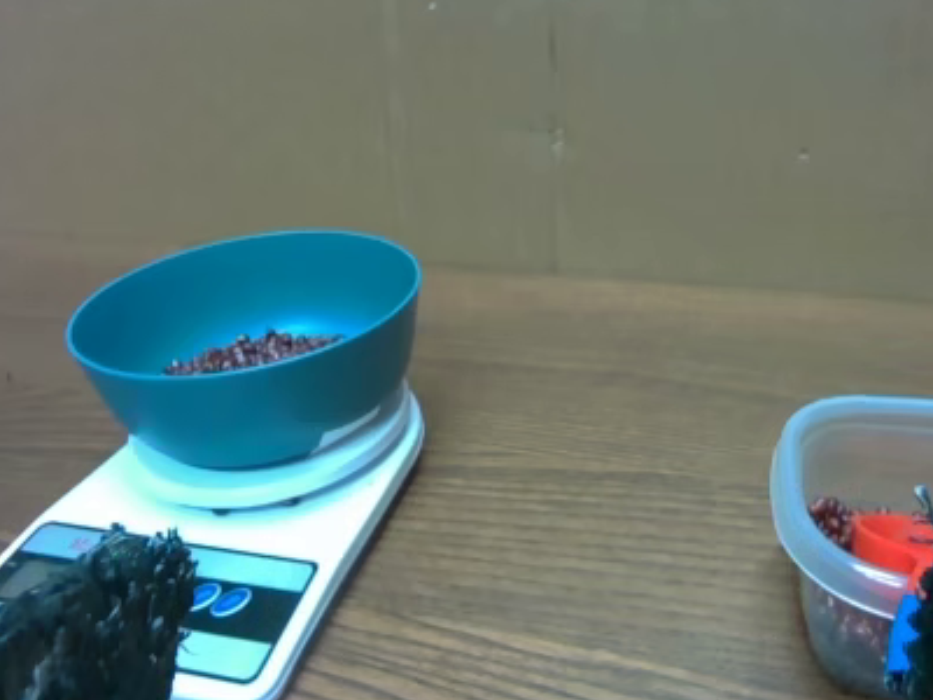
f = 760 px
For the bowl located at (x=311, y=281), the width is 13.8 cm.
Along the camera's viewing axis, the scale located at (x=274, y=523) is 34.1 cm out.
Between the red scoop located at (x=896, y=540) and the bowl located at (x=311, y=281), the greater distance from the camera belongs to the bowl.
